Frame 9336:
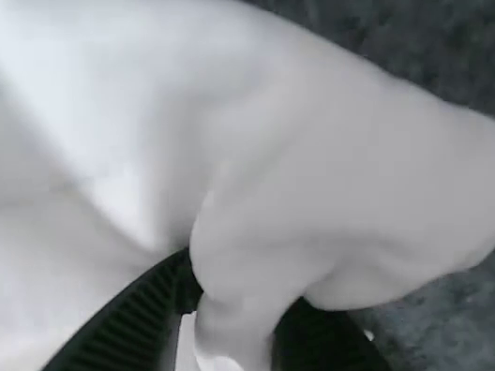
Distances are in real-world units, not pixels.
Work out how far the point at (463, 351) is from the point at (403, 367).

19 millimeters

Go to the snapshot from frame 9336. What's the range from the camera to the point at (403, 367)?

134 millimeters

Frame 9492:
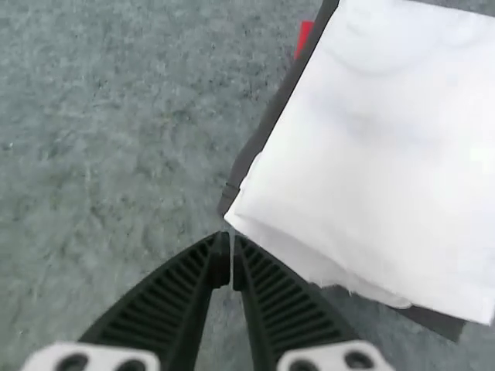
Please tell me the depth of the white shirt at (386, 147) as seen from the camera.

190 millimeters

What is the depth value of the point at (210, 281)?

115 millimeters

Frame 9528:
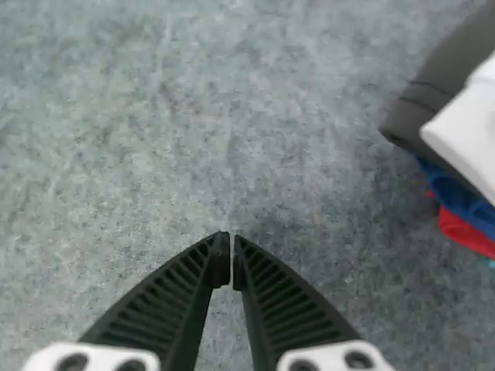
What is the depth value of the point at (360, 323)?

139 millimeters

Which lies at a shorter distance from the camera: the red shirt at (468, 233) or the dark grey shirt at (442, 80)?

the dark grey shirt

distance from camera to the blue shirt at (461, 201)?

122 millimeters

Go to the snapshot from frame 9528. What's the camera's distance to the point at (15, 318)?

139 millimeters

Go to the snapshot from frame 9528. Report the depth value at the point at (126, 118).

153 millimeters

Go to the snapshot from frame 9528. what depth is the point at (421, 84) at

110 millimeters

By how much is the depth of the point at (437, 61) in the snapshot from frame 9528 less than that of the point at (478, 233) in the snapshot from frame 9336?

21 millimeters

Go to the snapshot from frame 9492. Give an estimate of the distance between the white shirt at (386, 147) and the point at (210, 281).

125 millimeters

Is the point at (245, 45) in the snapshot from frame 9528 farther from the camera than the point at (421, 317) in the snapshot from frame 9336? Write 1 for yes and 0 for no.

1

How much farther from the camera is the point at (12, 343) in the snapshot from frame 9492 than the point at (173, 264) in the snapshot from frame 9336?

78 millimeters

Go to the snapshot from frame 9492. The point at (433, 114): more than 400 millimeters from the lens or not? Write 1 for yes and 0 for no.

0

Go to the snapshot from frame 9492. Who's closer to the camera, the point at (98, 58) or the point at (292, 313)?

the point at (292, 313)

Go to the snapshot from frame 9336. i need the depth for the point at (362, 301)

143 millimeters

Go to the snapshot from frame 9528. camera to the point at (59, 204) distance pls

146 millimeters

